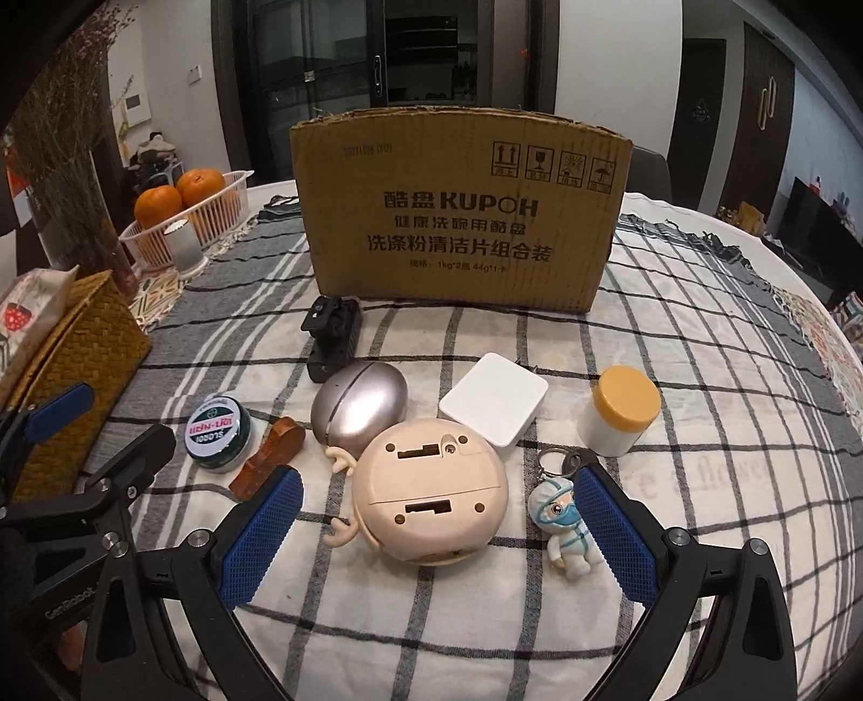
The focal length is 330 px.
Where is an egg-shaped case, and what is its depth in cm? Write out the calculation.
Position in the image: (359, 402)
Edges: (317, 440), (399, 371)
Apparent size = sqrt((399 - 317)**2 + (440 - 371)**2) = 107 px
Physical size ~ 5.9 cm
Distance from the camera = focal length * physical size / apparent size = 330 * 5.9 / 107 = 18.2 cm
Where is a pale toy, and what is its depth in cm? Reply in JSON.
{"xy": [432, 502], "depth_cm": 12.8}
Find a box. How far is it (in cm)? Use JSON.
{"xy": [461, 216], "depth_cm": 20.5}
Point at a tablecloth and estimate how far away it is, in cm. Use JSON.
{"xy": [701, 378], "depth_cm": 21.1}
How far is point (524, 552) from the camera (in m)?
0.141
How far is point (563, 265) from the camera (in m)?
0.223
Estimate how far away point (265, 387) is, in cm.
21.1
